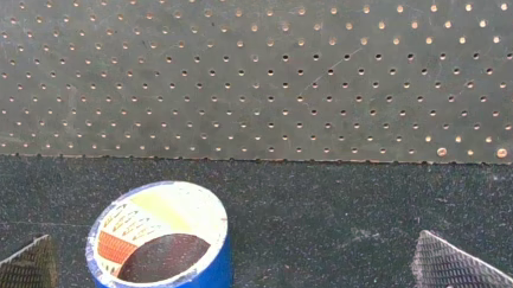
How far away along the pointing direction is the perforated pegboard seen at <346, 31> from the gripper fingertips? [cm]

Roughly 24 cm.

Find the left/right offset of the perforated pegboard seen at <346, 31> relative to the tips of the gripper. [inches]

3 in to the right or so.

